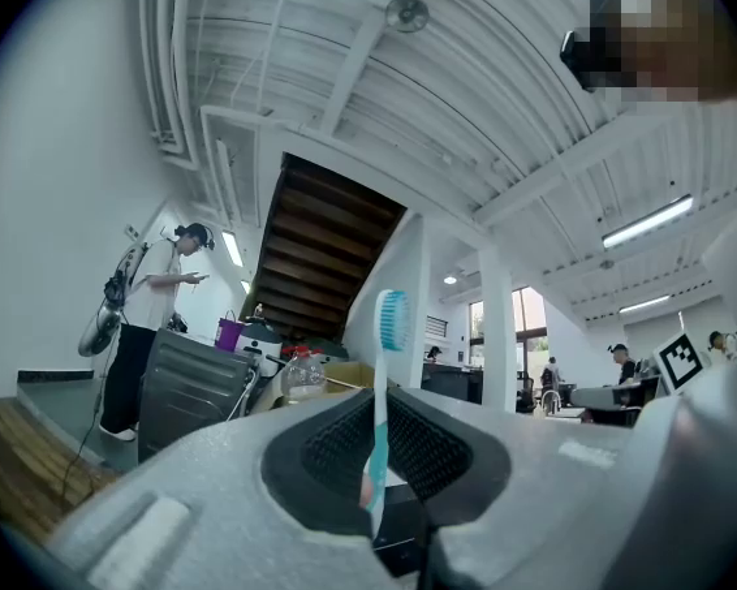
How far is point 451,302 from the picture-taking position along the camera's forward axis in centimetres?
680.8

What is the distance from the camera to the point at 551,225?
1.711 m

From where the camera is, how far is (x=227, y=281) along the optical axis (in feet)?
13.251

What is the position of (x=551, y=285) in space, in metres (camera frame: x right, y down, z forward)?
(3.128, -0.148, 2.575)

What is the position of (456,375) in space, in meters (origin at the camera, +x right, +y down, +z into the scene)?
(0.754, 0.709, 1.538)

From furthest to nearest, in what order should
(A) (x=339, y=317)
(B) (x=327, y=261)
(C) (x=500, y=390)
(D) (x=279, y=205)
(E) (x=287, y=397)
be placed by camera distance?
(A) (x=339, y=317), (B) (x=327, y=261), (D) (x=279, y=205), (C) (x=500, y=390), (E) (x=287, y=397)

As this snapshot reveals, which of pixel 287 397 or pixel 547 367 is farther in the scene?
pixel 547 367

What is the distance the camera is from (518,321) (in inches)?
241.52

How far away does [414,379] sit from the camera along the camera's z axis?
1.300 meters

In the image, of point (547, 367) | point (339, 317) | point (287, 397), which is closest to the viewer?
point (287, 397)

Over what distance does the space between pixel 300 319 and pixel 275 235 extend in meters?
1.278

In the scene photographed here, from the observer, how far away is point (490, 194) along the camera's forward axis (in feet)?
5.414

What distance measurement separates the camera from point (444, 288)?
6.845 m

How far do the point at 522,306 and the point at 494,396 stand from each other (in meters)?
6.623

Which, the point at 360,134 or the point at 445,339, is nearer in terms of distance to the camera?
the point at 360,134

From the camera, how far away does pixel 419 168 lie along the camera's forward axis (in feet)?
5.258

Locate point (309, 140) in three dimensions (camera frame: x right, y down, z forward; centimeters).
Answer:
(-47.4, -118.3, 125.2)

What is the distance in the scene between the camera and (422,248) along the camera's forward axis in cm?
167.8

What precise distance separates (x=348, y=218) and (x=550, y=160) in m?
2.029

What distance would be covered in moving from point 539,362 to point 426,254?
261.89 inches

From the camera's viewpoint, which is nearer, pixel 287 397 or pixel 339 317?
pixel 287 397

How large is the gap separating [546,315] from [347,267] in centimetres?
689.5

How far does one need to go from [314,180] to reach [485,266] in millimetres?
1993
